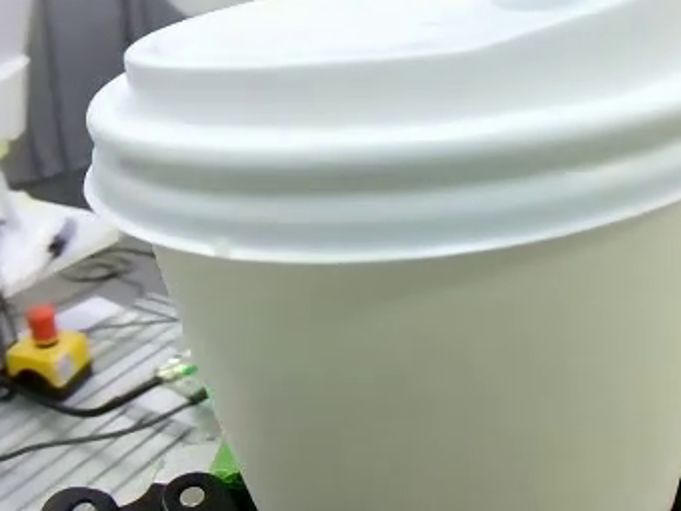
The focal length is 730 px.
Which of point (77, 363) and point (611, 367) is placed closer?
point (611, 367)

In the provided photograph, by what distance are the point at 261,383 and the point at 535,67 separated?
0.142 ft

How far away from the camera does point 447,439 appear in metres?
0.07

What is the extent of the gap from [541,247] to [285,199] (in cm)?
2.3

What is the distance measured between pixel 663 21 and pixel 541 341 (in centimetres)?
3.3

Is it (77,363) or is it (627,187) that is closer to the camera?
(627,187)

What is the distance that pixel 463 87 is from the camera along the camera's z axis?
5.9 centimetres

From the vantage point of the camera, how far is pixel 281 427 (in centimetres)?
8.1

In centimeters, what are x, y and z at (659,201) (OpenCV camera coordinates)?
(2.8, -0.5, 6.0)

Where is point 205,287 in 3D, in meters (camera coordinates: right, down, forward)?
(-0.014, 0.003, 0.074)

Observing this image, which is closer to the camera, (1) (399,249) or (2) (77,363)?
(1) (399,249)

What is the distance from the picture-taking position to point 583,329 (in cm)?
6.7

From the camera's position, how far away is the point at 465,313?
0.213ft

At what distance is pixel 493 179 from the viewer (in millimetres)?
59

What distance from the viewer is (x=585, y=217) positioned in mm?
59

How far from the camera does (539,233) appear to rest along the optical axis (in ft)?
0.19

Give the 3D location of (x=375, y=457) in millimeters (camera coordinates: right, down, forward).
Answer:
(3, 22, 77)

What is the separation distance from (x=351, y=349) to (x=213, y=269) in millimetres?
15

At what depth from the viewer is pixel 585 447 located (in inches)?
2.97

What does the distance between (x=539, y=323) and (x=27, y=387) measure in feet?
2.83

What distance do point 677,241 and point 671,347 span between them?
15 mm
